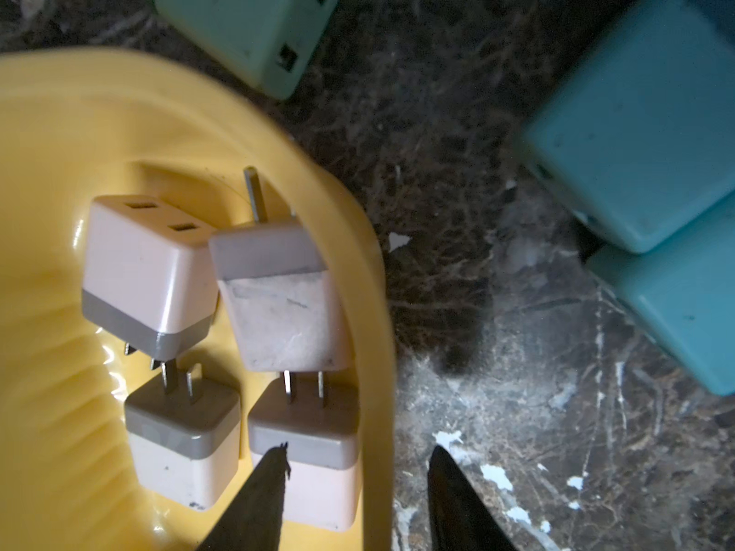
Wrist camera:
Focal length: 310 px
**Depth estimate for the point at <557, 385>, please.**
0.114 m

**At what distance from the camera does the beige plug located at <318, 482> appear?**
0.101 m

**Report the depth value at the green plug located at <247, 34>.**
0.077 m

